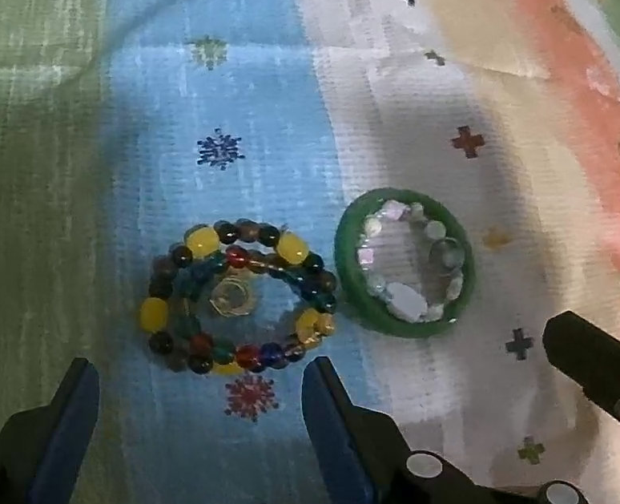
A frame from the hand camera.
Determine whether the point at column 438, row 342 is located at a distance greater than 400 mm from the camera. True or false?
False
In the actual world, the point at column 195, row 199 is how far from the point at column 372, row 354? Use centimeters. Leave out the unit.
10.7
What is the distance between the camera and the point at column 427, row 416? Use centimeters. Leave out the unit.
21.8
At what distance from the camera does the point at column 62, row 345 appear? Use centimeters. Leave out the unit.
17.8
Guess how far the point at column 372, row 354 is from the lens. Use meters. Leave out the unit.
0.219
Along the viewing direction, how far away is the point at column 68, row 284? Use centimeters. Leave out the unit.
18.8
